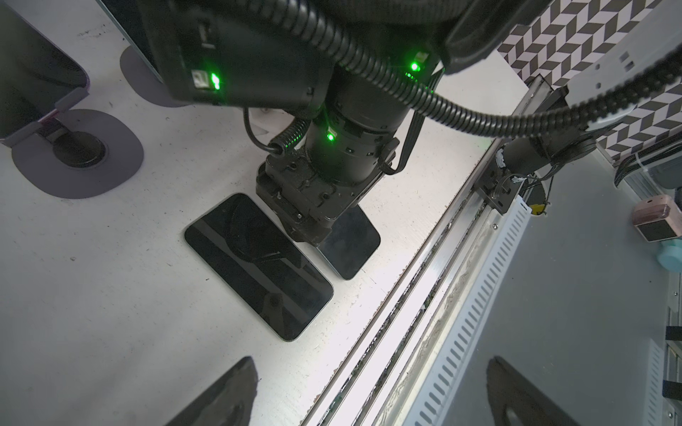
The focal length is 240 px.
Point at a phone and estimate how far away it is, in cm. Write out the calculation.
Position in the image: (235, 237)
Edges: (209, 211), (313, 317)
Apparent size = sqrt((313 - 209)**2 + (317 - 211)**2) = 148 px
Actual size ~ 14.9 cm
Distance from the camera = focal length * actual size / apparent size = 240 * 14.9 / 148 = 24.2 cm
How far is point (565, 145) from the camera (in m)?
0.324
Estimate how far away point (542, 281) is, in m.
0.392
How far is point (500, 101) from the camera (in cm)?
47.9
